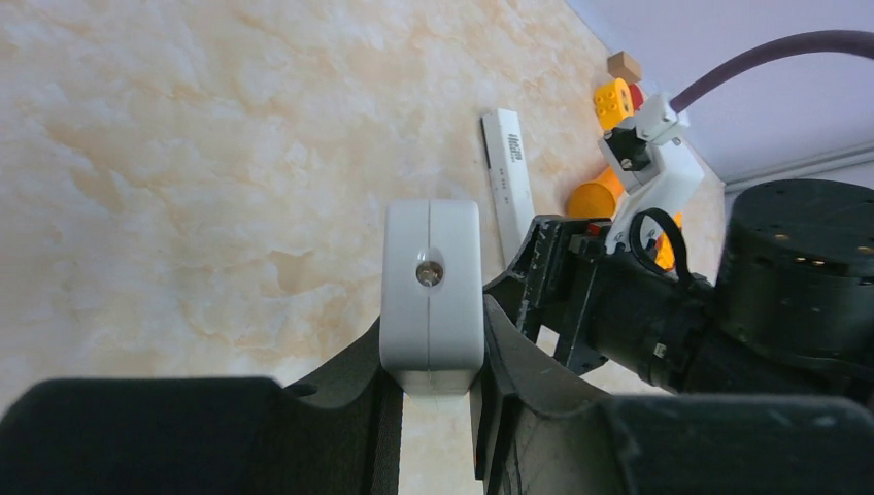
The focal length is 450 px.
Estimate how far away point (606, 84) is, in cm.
61.9
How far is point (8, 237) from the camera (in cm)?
20.2
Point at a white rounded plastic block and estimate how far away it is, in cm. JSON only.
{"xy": [432, 337], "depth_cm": 9.1}
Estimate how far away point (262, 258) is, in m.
0.275
